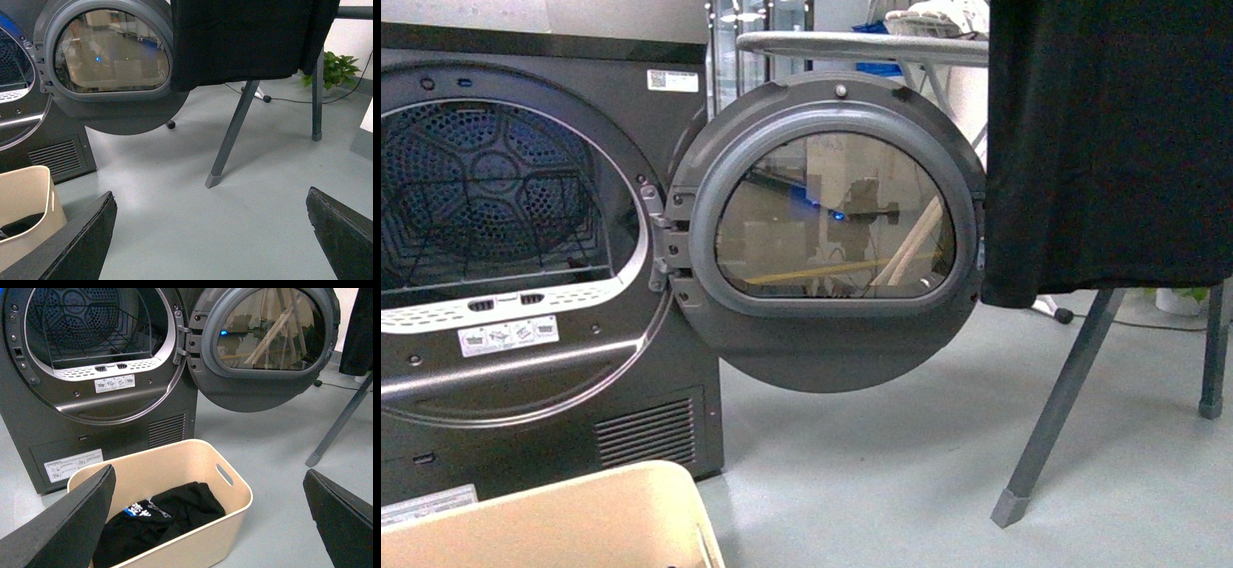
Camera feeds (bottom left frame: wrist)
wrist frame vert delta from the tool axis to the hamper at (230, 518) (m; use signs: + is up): -0.30
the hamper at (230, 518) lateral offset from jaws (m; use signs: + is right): +0.07
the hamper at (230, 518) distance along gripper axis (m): 0.22
